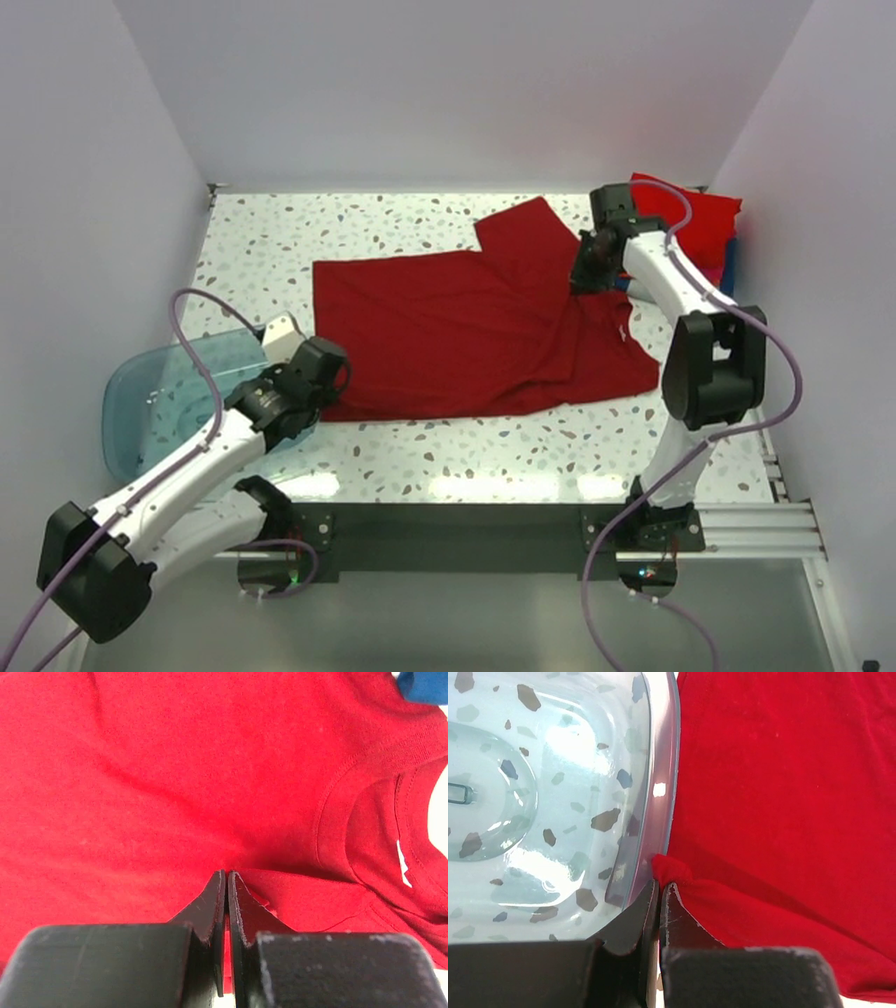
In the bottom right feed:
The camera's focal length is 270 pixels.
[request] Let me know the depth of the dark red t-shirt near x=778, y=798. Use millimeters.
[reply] Roughly 246 millimeters.
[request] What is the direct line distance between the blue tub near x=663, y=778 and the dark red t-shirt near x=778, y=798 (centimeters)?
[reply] Roughly 13.0 centimeters.
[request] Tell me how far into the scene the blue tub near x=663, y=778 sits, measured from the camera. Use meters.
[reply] Roughly 0.162 meters.
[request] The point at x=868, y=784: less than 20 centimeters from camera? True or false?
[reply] False.
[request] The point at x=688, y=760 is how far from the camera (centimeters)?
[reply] Roughly 22.8 centimeters.
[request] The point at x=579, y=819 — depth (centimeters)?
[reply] Roughly 21.6 centimeters.
